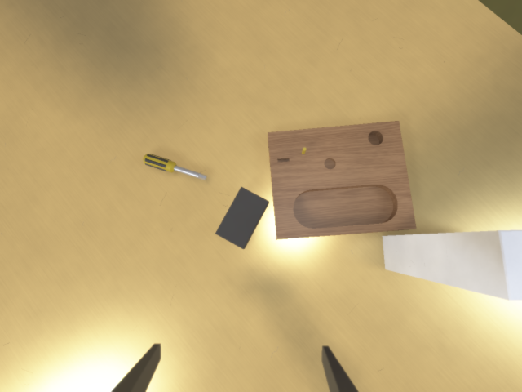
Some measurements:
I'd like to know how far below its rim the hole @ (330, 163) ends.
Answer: 0.6 centimeters
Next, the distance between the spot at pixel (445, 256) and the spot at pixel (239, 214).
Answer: 22.3 centimeters
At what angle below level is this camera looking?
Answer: 81°
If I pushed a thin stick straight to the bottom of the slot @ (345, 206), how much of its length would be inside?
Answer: 1.4 centimeters
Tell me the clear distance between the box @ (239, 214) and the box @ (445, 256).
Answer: 15.3 centimeters
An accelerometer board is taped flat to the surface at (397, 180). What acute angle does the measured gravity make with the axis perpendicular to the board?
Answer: 0°
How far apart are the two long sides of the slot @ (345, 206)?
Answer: 5.0 centimeters
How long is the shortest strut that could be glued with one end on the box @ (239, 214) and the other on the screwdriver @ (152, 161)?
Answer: 4.9 centimeters
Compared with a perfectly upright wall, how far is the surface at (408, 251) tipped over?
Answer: 0°
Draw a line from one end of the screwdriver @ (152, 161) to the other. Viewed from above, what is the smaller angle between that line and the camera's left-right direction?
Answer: 18°
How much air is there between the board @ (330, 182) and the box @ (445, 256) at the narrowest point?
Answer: 0.5 centimeters
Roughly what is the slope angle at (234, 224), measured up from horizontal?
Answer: 0°
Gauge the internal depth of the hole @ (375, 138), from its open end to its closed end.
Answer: 1.4 centimeters
